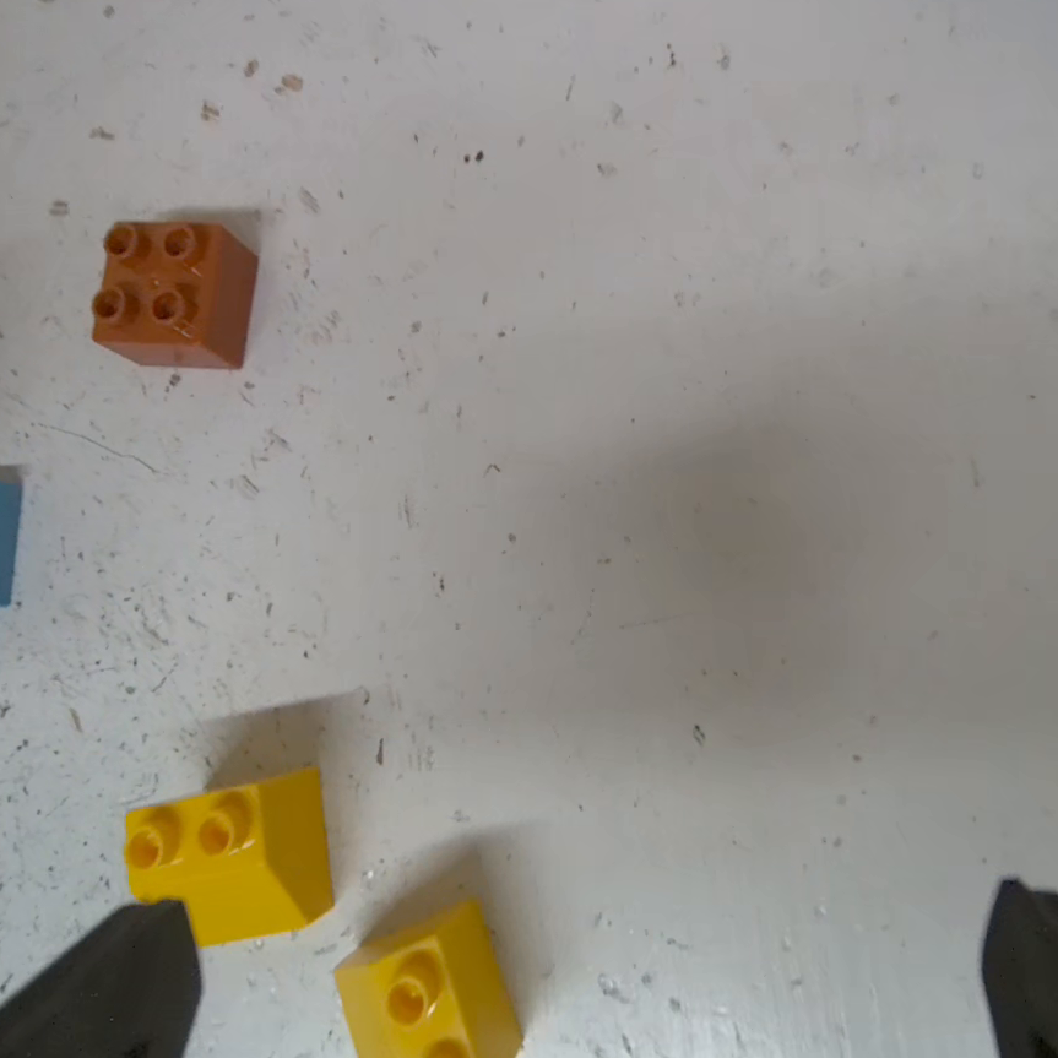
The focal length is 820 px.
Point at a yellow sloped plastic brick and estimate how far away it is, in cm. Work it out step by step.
Position in the image: (224, 852)
Edge pixels: (216, 791), (245, 938)
Size in pixels = sqrt((245 - 216)**2 + (938 - 791)**2) = 150 px
True size ~ 3.4 cm
Depth = focal length * true size / size in pixels = 820 * 3.4 / 150 = 18.6 cm
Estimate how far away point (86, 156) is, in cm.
25.2
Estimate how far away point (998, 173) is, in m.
0.213
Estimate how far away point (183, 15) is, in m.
0.257
